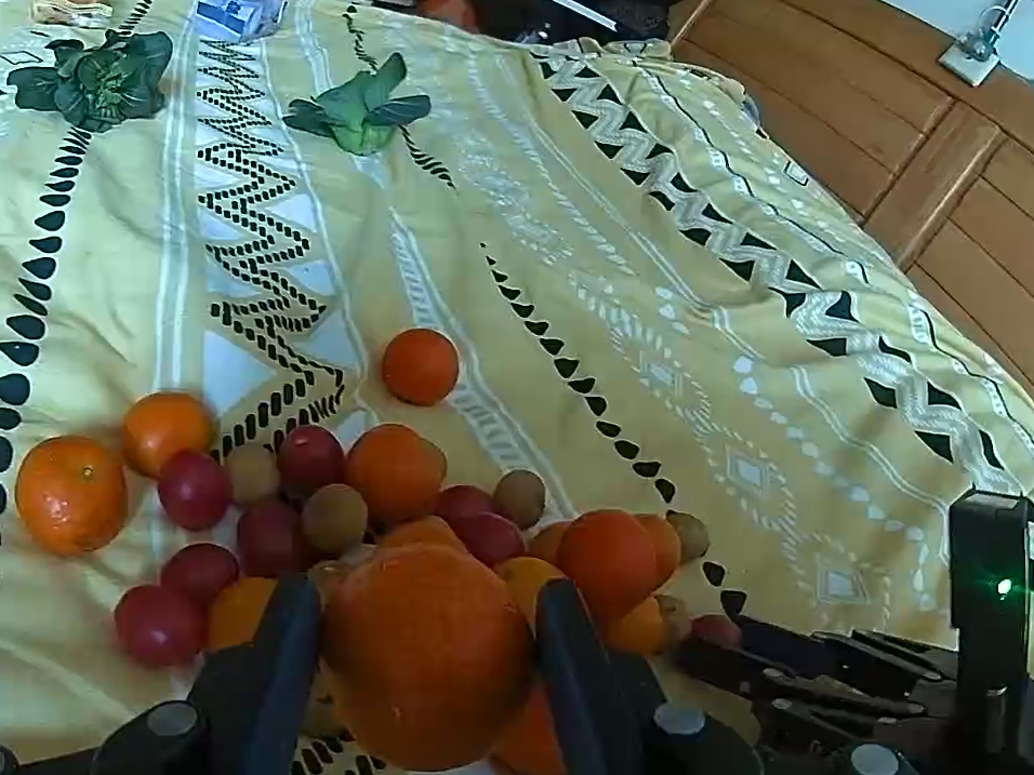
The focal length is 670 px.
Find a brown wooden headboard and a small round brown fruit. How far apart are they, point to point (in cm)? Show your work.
Brown wooden headboard: at (926, 142), depth: about 76.7 cm
Small round brown fruit: at (337, 518), depth: about 22.8 cm
Difference across the image: about 94.3 cm
Depth difference = 76.7 - 22.8 = 53.9 cm
Distance = sqrt(difference across the image^2 + depth difference^2) = sqrt(94.3^2 + 53.9^2) = 108.6 cm
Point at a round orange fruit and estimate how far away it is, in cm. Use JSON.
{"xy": [73, 498], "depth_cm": 19.3}
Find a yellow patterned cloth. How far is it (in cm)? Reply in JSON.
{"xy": [667, 318], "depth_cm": 51.4}
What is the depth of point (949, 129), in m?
0.731
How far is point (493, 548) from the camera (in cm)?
23.6
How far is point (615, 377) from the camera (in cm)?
42.1
